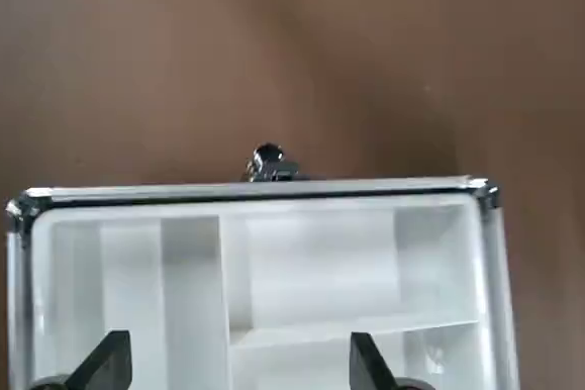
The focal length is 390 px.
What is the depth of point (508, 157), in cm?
36.2
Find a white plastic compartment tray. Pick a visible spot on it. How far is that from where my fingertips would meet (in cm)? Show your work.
Where the fingertips would meet: pixel (242, 338), depth ≈ 15.6 cm
White plastic compartment tray: pixel (239, 297), depth ≈ 23.9 cm
Ahead = object depth - fingertip depth = 23.9 - 15.6 = 8.3 cm
Right of the fingertips ≈ -0.6 cm
Down from the fingertips ≈ 0.2 cm
Straight-line distance = √(ahead² + right² + down²) = √(8.3² + (-0.6)² + 0.2²) = 8.3 cm
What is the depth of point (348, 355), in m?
0.248
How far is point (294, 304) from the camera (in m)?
0.246
